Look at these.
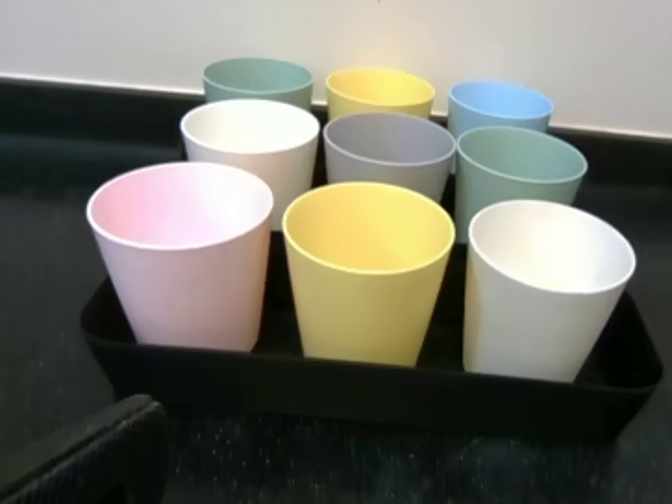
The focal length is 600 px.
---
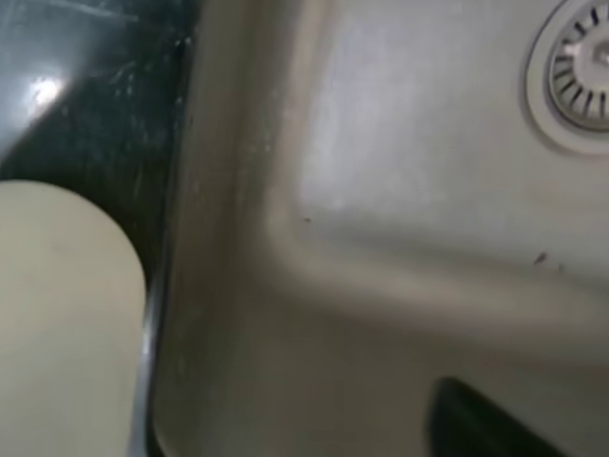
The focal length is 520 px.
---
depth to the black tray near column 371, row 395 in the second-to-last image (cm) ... 26.2
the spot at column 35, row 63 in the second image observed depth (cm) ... 10.8
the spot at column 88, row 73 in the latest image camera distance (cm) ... 10.9
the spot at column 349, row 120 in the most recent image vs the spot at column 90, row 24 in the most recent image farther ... spot at column 349, row 120 in the most recent image
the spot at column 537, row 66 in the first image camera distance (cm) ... 45.5
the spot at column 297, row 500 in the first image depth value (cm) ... 24.4
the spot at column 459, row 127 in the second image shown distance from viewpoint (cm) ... 12.9
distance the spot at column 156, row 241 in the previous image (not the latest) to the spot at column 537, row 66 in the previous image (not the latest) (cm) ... 32.1
